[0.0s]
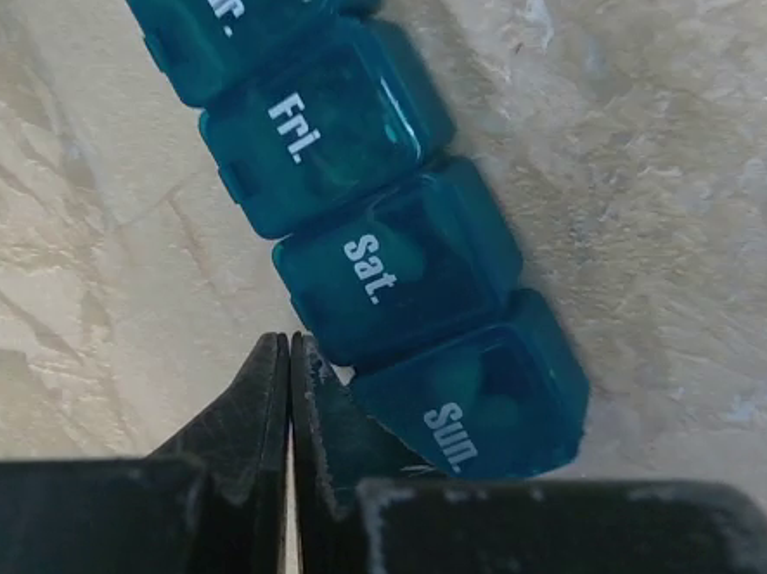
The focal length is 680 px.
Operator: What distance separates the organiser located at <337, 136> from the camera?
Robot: 11.7 cm
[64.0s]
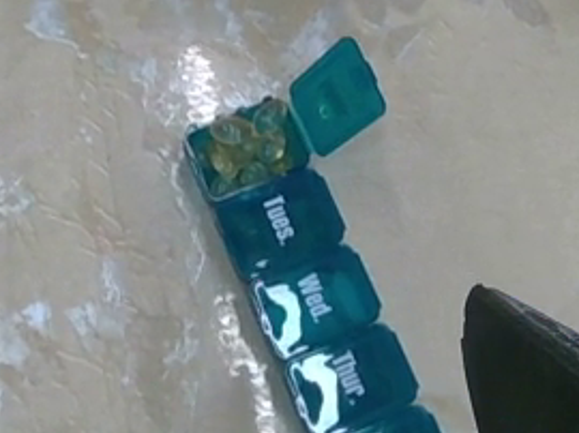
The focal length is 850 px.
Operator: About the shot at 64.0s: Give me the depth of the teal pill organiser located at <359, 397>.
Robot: 27.2 cm
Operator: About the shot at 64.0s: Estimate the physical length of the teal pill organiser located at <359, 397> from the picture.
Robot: 3.9 cm
